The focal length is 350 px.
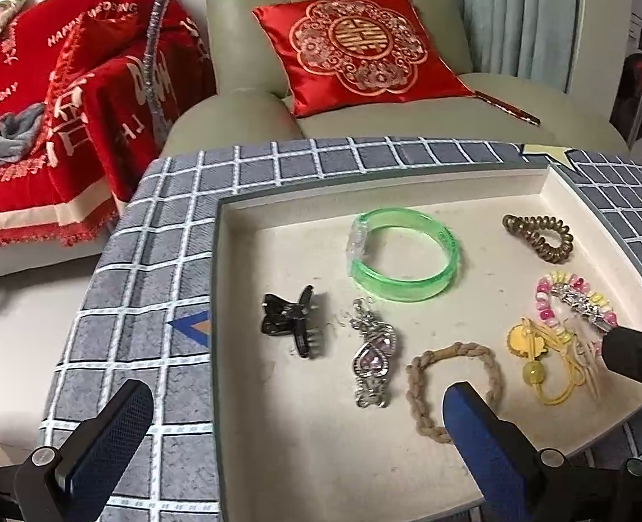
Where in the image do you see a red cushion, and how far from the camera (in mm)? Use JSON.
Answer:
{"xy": [357, 48], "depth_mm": 666}

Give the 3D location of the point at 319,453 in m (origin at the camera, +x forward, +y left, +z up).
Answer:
(0.147, -0.001, -0.091)

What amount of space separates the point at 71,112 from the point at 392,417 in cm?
77.0

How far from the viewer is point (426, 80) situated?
0.68m

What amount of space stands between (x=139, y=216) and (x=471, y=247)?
10.93 inches

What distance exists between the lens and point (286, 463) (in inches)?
5.65

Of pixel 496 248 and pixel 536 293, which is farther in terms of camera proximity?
pixel 496 248

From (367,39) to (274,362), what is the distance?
29.72 inches

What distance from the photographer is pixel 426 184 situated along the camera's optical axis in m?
0.26

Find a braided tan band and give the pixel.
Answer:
(416,388)

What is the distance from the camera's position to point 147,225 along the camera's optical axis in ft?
0.90

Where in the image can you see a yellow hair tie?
(546, 360)

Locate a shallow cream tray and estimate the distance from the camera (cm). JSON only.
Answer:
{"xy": [326, 467], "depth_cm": 14.2}

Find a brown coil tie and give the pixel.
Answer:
[538, 236]

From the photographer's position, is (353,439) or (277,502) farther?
(353,439)

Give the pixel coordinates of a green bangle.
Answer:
(402,254)

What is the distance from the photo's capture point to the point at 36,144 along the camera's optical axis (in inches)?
27.36

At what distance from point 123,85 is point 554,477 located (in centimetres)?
84.2

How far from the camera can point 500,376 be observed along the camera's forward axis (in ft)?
0.55

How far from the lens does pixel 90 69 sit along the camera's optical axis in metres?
0.64

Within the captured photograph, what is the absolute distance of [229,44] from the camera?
79.4cm

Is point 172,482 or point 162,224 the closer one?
point 172,482

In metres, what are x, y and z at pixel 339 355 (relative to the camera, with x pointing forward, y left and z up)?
(0.183, -0.011, -0.051)
